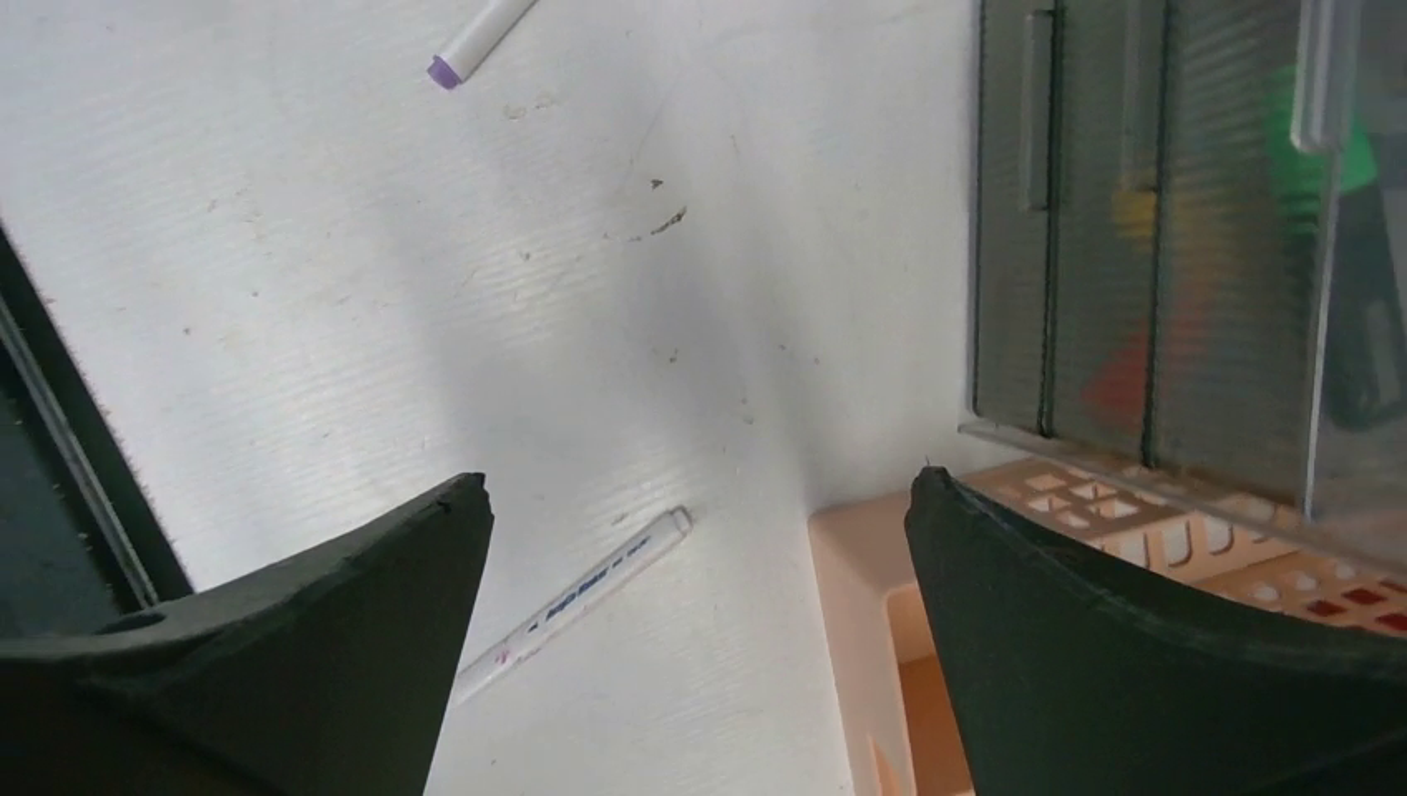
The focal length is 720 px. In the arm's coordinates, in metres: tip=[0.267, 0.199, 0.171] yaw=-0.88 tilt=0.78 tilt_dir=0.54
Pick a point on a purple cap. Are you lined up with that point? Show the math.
Purple cap: pixel (442, 73)
Going straight down, the gripper lands at: (647, 406)
Gap right in the image: about -0.078 m
Gap up in the image: about 0.131 m
Image right, in the arm's axes = (cos(yaw), sin(yaw)) = (cos(-0.88), sin(-0.88)) = (0.637, -0.771)
Image up, in the arm's axes = (-sin(yaw), cos(yaw)) = (0.771, 0.637)
Move = gap right * image right + gap up * image up = -0.078 * (0.637, -0.771) + 0.131 * (0.771, 0.637) = (0.051, 0.144) m
New position = tip + move = (0.267, 0.199) + (0.051, 0.144) = (0.318, 0.343) m
Distance to move = sqrt(0.051^2 + 0.144^2) = 0.153 m
Lined up (within 0.02 m)? 0.153 >= 0.02, so no
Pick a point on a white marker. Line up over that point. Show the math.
White marker: pixel (637, 554)
Going straight down, the gripper lands at: (647, 406)
Gap right in the image: about -0.005 m
Gap up in the image: about -0.063 m
Image right, in the arm's axes = (cos(yaw), sin(yaw)) = (cos(-0.88), sin(-0.88)) = (0.637, -0.771)
Image up, in the arm's axes = (-sin(yaw), cos(yaw)) = (0.771, 0.637)
Move = gap right * image right + gap up * image up = -0.005 * (0.637, -0.771) + (-0.063) * (0.771, 0.637) = (-0.052, -0.036) m
New position = tip + move = (0.267, 0.199) + (-0.052, -0.036) = (0.215, 0.163) m
Distance to move = sqrt((-0.052)^2 + (-0.036)^2) = 0.063 m
Lined up already (within 0.02 m)? 0.063 >= 0.02, so no
